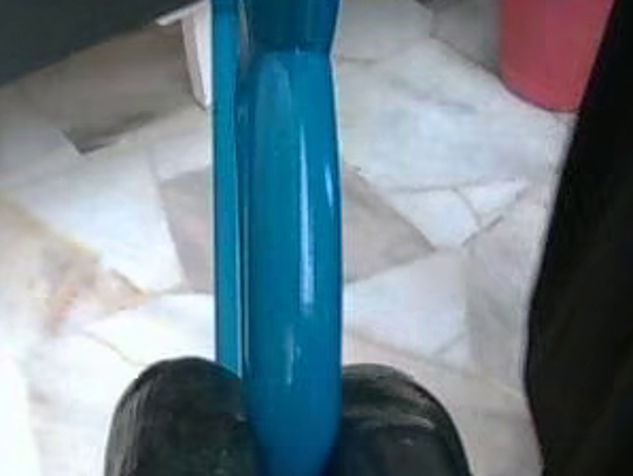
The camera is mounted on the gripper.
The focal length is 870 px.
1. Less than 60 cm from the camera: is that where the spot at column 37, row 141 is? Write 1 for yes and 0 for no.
0
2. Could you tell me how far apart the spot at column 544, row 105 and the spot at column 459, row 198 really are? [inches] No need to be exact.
The distance is about 8 in.
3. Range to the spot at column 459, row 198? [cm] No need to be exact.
Close to 105 cm.
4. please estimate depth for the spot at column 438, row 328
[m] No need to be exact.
Roughly 0.93 m from the viewpoint.
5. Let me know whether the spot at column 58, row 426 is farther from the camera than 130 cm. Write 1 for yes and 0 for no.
0
